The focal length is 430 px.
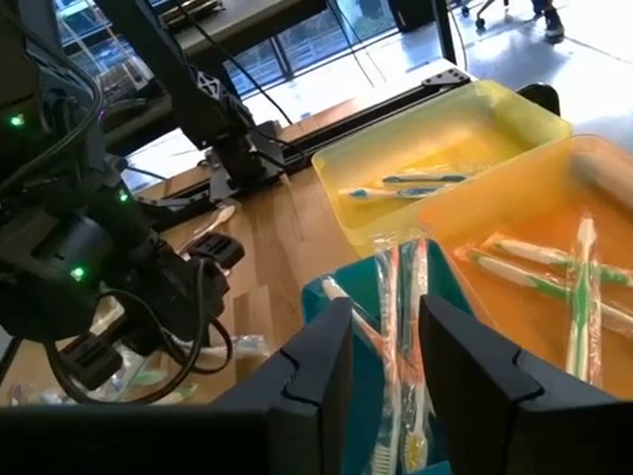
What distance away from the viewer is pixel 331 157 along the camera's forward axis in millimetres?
559

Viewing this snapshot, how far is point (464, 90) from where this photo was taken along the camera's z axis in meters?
0.56

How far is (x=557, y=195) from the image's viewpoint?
417mm

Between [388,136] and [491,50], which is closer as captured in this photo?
[388,136]

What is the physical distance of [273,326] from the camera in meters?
0.46

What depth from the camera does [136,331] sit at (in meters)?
0.37

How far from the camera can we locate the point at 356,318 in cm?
34.9

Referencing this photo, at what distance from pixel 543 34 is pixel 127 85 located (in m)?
2.61

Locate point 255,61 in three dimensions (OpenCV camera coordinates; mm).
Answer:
(-483, -1407, 3455)

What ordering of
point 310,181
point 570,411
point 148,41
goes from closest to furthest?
1. point 570,411
2. point 148,41
3. point 310,181

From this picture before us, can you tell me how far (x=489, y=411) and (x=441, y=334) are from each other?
0.071 feet

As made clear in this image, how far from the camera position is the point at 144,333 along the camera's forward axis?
0.37 meters

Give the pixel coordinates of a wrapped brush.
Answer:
(417, 314)

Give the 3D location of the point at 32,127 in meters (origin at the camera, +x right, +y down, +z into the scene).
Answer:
(-0.184, -0.072, 0.291)

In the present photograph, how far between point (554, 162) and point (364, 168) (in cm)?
23.9

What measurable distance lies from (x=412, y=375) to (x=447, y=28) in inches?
99.64

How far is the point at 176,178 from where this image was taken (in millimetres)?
824
